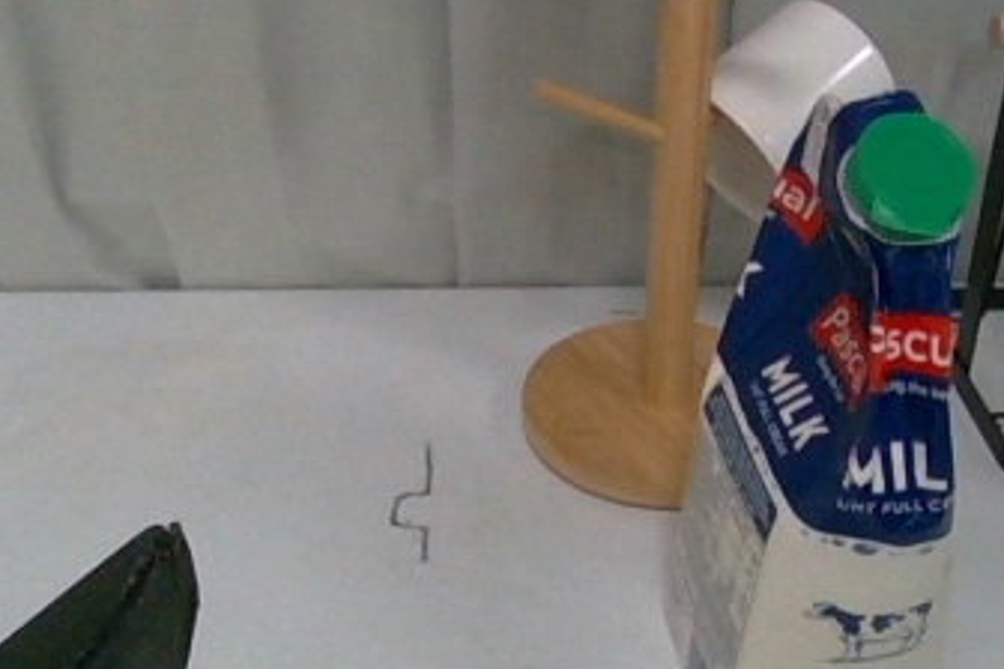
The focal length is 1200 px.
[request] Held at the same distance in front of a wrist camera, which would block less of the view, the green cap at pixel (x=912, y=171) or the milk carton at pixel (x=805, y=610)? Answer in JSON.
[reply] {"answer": "the green cap"}
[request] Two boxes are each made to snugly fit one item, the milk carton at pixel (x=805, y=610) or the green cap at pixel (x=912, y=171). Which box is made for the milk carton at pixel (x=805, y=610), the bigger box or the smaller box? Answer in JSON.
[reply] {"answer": "the bigger box"}
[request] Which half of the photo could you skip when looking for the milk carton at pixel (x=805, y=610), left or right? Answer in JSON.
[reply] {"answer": "left"}
